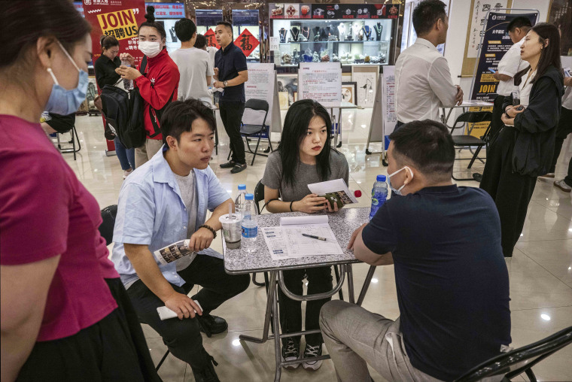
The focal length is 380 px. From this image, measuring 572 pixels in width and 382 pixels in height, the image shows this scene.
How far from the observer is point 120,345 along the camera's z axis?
1049 millimetres

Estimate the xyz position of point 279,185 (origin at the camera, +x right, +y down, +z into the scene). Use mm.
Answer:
(-39, -35, 2350)

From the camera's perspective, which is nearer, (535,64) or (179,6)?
(535,64)

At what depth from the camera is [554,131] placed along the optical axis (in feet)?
9.25

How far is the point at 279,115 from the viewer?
6156mm

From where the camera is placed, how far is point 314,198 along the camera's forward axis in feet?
6.79

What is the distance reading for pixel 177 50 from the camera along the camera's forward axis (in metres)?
4.61

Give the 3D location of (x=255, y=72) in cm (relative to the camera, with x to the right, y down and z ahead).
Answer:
(-47, -183, 589)

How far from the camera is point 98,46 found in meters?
5.04

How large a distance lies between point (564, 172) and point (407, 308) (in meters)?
5.33

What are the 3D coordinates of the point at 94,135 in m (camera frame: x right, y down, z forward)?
(-3.52, -1.02, 7.00)

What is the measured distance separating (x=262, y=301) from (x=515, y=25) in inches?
180

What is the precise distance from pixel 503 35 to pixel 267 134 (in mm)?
3828

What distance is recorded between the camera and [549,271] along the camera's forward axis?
119 inches

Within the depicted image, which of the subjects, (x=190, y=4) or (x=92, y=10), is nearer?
(x=92, y=10)

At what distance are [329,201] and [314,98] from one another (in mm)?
3816

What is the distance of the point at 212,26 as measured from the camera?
25.5 ft

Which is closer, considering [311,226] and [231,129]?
[311,226]

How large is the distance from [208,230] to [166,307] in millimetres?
410

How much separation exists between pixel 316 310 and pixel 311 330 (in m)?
0.15

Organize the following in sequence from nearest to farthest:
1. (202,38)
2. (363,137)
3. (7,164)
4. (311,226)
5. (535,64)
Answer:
(7,164) → (311,226) → (535,64) → (202,38) → (363,137)

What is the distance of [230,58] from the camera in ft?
16.4

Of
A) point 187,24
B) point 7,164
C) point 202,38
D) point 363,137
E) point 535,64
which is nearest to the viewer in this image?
point 7,164
